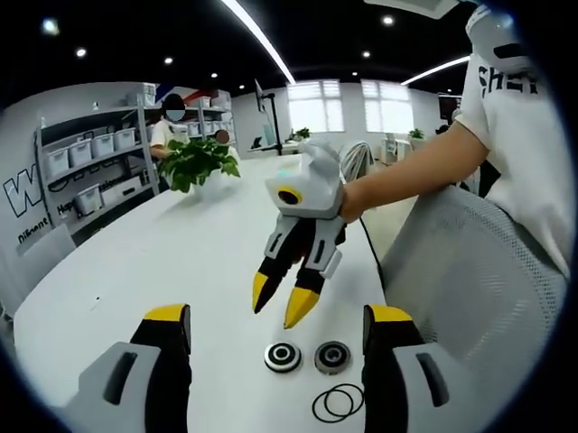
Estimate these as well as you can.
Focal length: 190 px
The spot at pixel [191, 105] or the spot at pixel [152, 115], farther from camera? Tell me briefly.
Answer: That's the spot at pixel [191, 105].
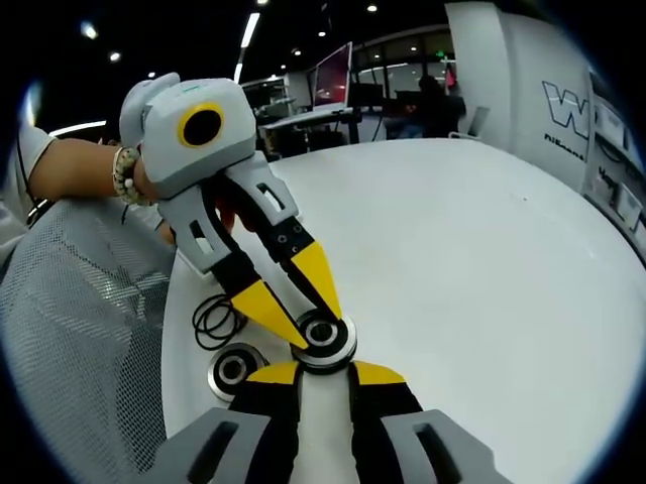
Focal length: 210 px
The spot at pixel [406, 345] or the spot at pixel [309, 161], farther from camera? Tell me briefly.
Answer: That's the spot at pixel [309, 161].
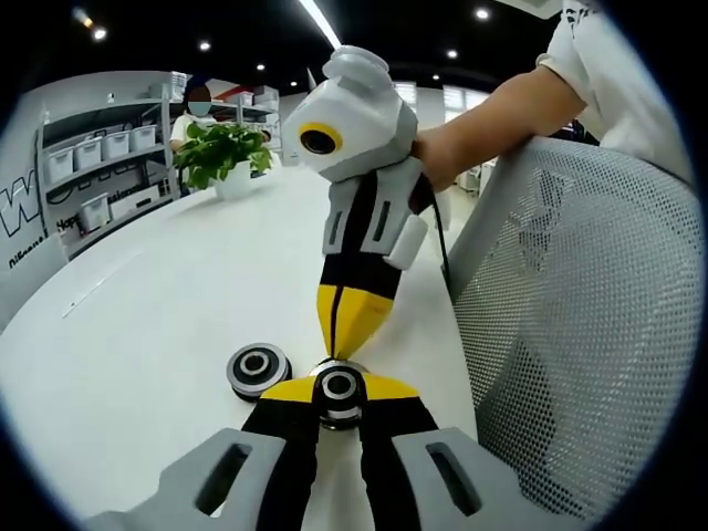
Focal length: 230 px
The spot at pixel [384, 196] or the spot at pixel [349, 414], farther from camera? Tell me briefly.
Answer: That's the spot at pixel [384, 196].
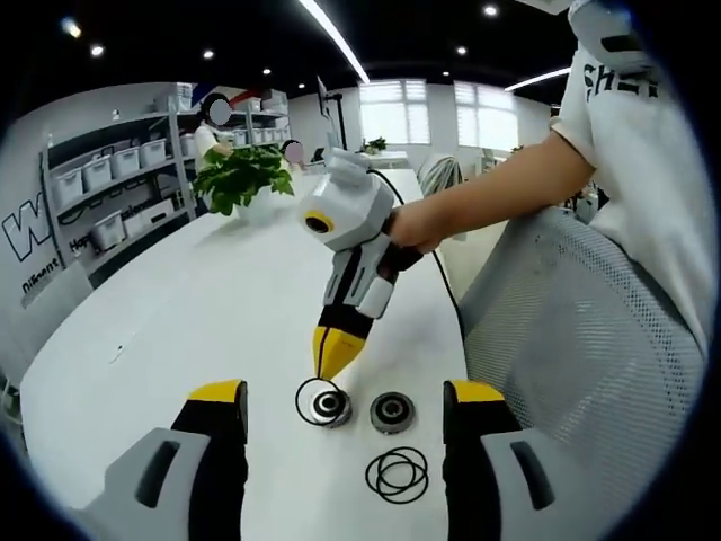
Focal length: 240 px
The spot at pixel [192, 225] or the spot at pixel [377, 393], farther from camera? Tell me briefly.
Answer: That's the spot at pixel [192, 225].
